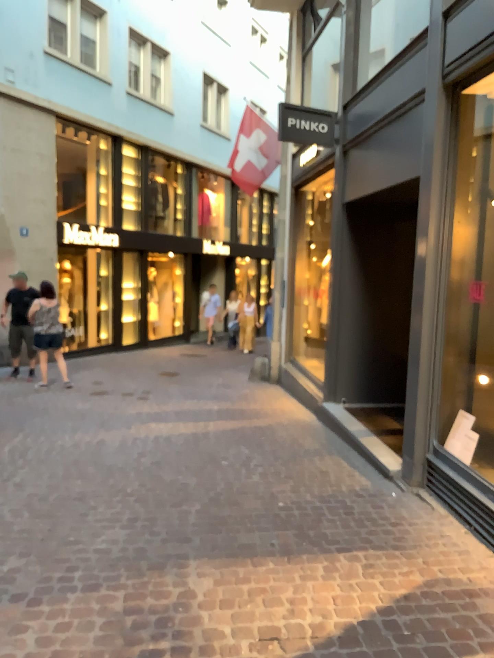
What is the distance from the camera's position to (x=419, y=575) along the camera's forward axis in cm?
267

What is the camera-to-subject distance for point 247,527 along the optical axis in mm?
3264

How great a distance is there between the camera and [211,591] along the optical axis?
8.27 ft

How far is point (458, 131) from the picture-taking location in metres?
3.76

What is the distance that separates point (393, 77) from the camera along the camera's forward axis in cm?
470

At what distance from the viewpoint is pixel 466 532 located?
3217mm

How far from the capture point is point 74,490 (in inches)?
151

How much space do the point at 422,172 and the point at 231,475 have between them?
2629 millimetres

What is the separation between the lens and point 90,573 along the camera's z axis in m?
2.68

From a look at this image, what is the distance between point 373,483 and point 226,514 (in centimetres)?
121

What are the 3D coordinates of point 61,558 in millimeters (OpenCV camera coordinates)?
(-943, 1209, 2842)

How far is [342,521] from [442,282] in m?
1.75

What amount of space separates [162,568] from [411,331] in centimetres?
239

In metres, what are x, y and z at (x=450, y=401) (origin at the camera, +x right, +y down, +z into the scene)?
(1.46, 0.57, 3.98)

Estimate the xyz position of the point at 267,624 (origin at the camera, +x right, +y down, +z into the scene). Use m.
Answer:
(0.09, 1.23, 2.26)

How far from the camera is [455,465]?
142 inches

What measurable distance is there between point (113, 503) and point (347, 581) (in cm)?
167
